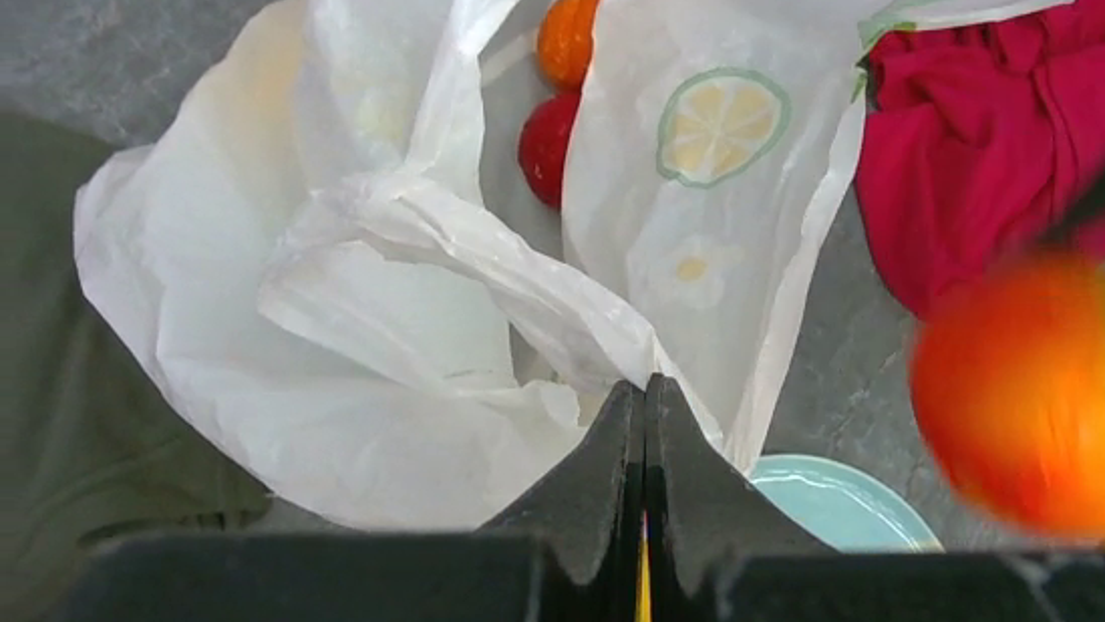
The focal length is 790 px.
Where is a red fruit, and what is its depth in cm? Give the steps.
Location: (548, 129)
Endpoints: (535, 196), (553, 97)
Size in the image = sqrt((553 - 535)**2 + (196 - 97)**2) = 101 px
Real size ~ 5.3 cm
Depth = focal length * real size / size in the image = 790 * 5.3 / 101 = 41.5 cm
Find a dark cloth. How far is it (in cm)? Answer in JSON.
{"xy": [101, 461], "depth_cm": 30.7}
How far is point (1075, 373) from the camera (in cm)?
19.4
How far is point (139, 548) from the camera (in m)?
0.03
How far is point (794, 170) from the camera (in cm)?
26.1
